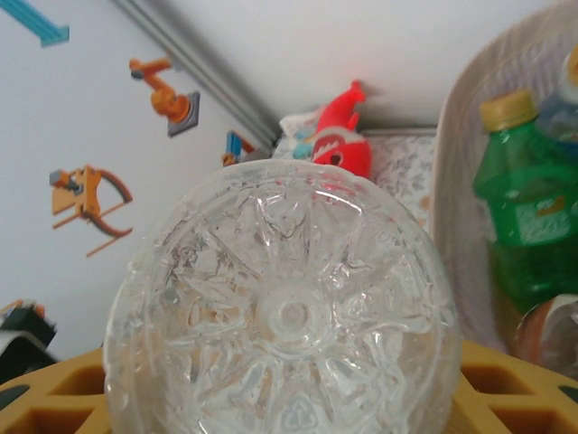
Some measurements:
I'd like to know the distance between the point at <191, 294> and the point at <161, 139>. Give it in cm. Spell it out. seventy-eight centimetres
I'd like to know the distance between the point at <348, 178> and the point at <30, 193>. Give it in cm. Spell it out. seventy-four centimetres
I'd like to know the distance between the point at <496, 146> and the point at <408, 136>. Give it in cm. Spell it out. forty-four centimetres
How far away does the point at <311, 239> sit from the point where this was shot? Give it in cm. Spell it out. seven centimetres
Depth reading at the point at <348, 178>? Give it in cm. Spell it out. eight centimetres
